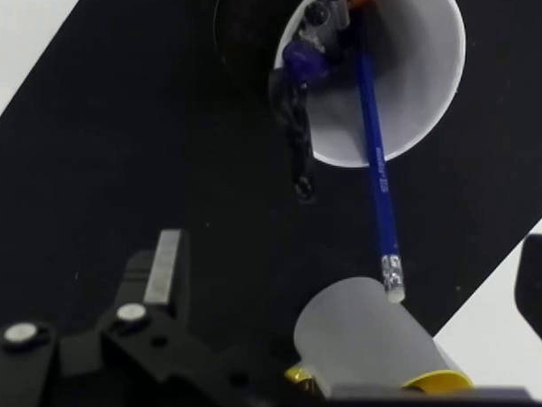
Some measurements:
Out of the spot at pixel 297,263 and the spot at pixel 488,344, which one is the farther away? Answer in a sentence.
=> The farther one is the spot at pixel 488,344.
Of the spot at pixel 392,115 and the spot at pixel 456,307, which sits deeper in the scene? Answer in a sentence.
=> The spot at pixel 456,307 is the farther one.
Between the spot at pixel 452,258 and the spot at pixel 515,11, what's closest to the camera? Tell me briefly.
=> The spot at pixel 515,11, I think.
distance camera the spot at pixel 169,149
Answer in a sentence.
=> I'd estimate 347 mm.
The spot at pixel 488,344 and the spot at pixel 392,115: distance? Tell me briefly.
=> Roughly 317 mm.
